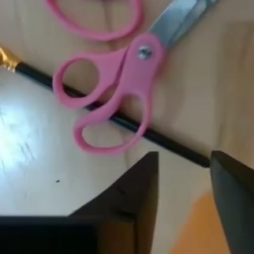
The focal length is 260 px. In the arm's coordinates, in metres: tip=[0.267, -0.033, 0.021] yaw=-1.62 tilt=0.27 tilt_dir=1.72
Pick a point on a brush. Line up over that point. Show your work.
Brush: at (66, 94)
Spot straight below the gripper: (198, 125)
Gap right in the picture ≈ -0.076 m
Gap up in the picture ≈ 0.014 m
Picture right, in the arm's axes = (cos(yaw), sin(yaw)) = (cos(-1.62), sin(-1.62)) = (-0.049, -0.999)
Picture up, in the arm's axes = (-sin(yaw), cos(yaw)) = (0.999, -0.049)
Move = gap right · picture right + gap up · picture up = -0.076 · (-0.049, -0.999) + 0.014 · (0.999, -0.049) = (0.018, 0.075) m
Goal = tip + move = (0.267, -0.033) + (0.018, 0.075) = (0.285, 0.042) m
Distance to move = √(0.018² + 0.075²) = 0.077 m
Lined up before moving (within 0.02 m)? 0.077 ≥ 0.02, so no
